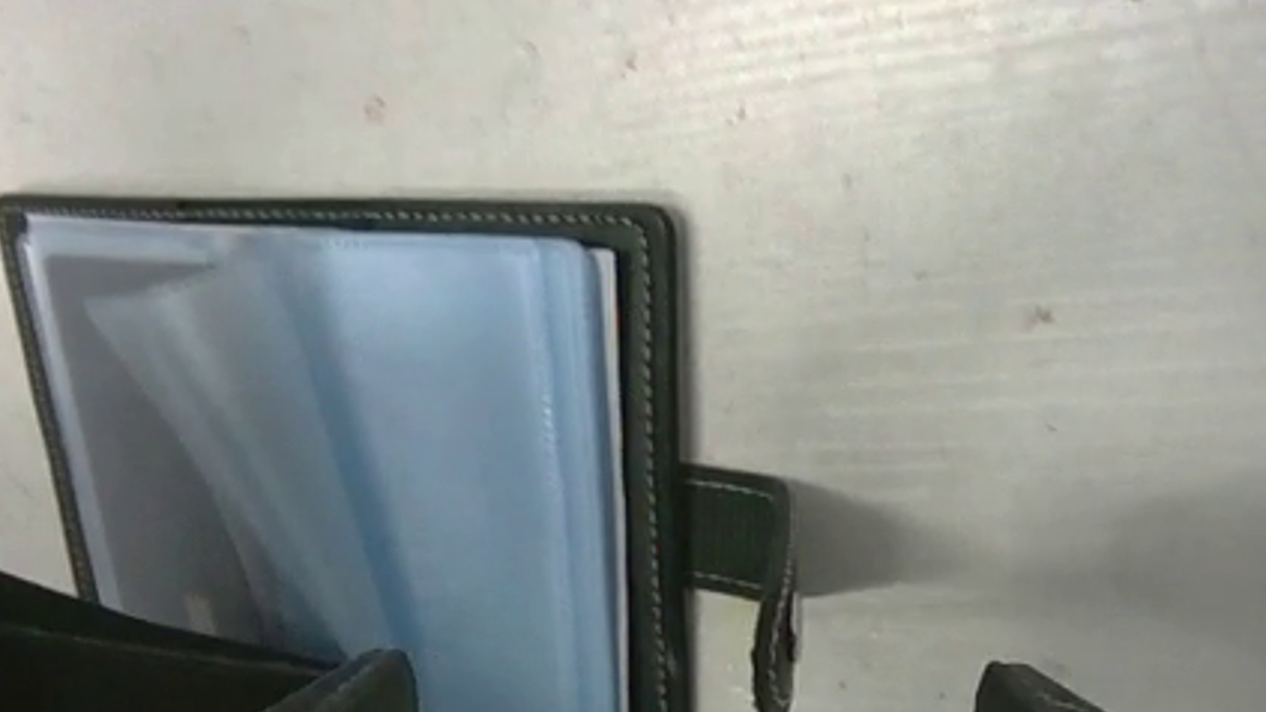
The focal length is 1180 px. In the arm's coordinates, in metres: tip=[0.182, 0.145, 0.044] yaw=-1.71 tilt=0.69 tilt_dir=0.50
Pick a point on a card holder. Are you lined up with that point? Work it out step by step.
Card holder: at (345, 429)
Going straight down, the gripper lands at: (821, 565)
Error right in the image ≈ -0.089 m
Error up in the image ≈ 0.015 m
Image right, in the arm's axes = (cos(yaw), sin(yaw)) = (cos(-1.71), sin(-1.71)) = (-0.139, -0.990)
Image up, in the arm's axes = (-sin(yaw), cos(yaw)) = (0.990, -0.139)
Move = error right · image right + error up · image up = -0.089 · (-0.139, -0.990) + 0.015 · (0.990, -0.139) = (0.027, 0.086) m
New position = tip + move = (0.182, 0.145) + (0.027, 0.086) = (0.209, 0.231) m
Length of the move = √(0.027² + 0.086²) = 0.090 m
Lined up (within 0.02 m)? 0.090 ≥ 0.02, so no
